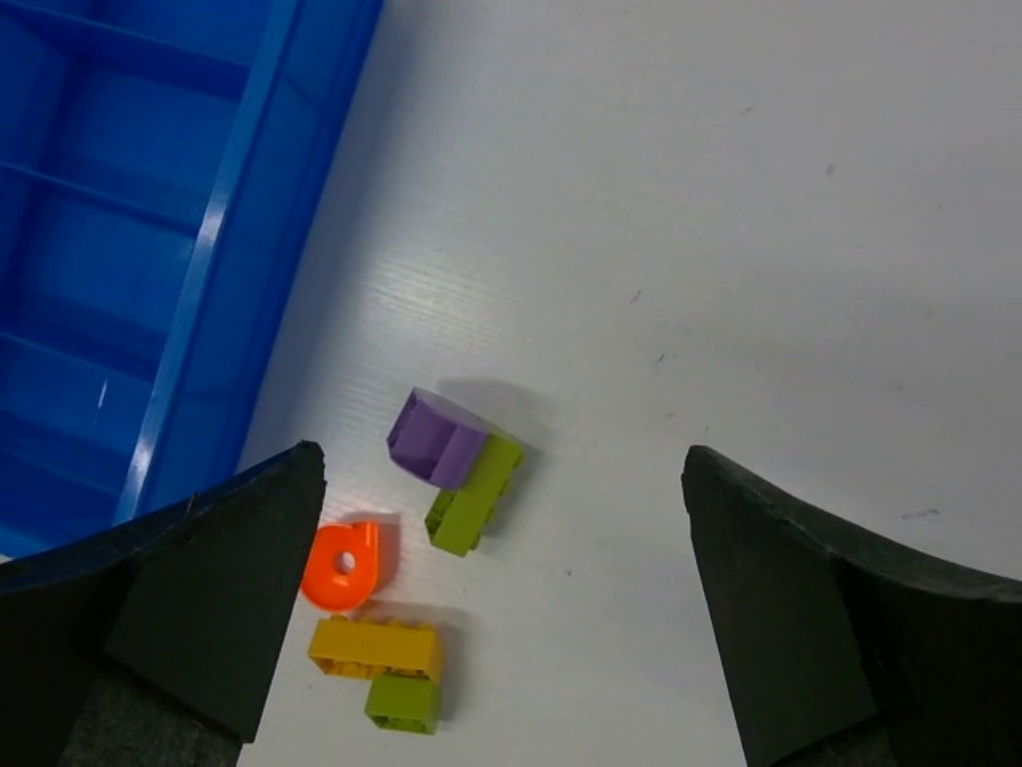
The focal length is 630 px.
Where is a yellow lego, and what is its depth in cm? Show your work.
Location: (360, 647)
Edge pixels: (312, 643), (443, 655)
Size in the image = √((443 - 312)² + (655 - 643)²) = 132 px
Real size ≈ 6.8 cm
Depth = focal length · real size / size in the image = 630 · 6.8 / 132 = 32.5 cm
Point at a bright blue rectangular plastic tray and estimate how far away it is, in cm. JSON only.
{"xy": [171, 127], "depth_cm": 37.1}
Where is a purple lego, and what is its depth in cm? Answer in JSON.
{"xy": [438, 438], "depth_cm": 29.2}
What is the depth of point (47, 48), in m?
0.363
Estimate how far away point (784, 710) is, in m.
0.091
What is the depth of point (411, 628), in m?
0.323
